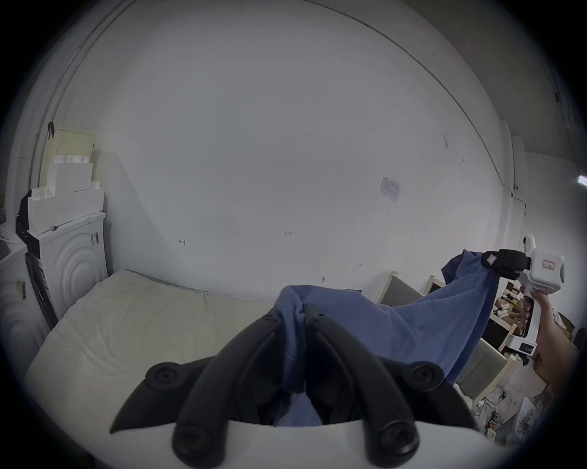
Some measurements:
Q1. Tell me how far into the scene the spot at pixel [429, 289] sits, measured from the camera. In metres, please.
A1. ~1.554 m.

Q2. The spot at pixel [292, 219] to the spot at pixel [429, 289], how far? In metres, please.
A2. ~1.803 m.

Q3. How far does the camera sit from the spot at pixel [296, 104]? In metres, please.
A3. ~0.880 m.

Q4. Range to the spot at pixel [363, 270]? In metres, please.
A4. ~1.283 m.

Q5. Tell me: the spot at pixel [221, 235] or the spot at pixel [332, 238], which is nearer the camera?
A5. The spot at pixel [221, 235].

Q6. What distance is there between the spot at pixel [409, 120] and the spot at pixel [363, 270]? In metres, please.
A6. ~1.359 m.

